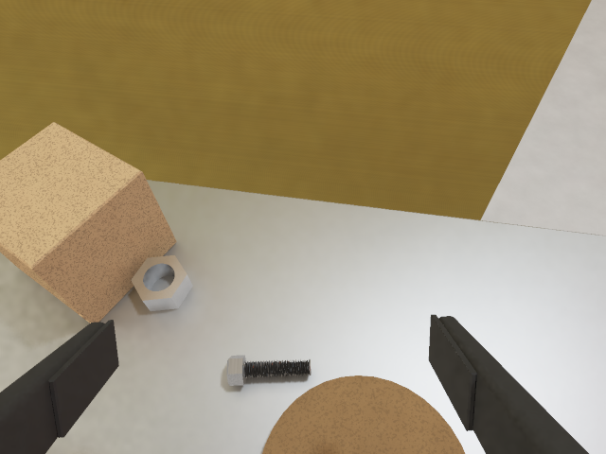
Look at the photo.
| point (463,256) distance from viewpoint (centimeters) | 25.1 |
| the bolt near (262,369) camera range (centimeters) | 21.0 |
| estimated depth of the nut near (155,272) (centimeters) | 24.4 |
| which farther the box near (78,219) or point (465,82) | point (465,82) |
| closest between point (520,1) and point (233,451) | point (233,451) |
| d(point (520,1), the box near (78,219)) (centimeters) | 48.7 |
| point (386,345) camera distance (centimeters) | 22.4 |
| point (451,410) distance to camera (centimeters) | 20.5 |
